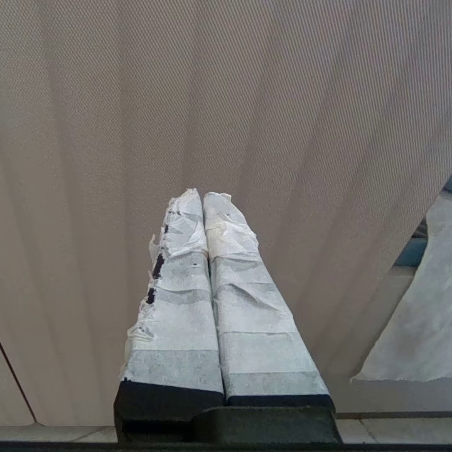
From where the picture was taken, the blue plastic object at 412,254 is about 43.3 centimetres away.
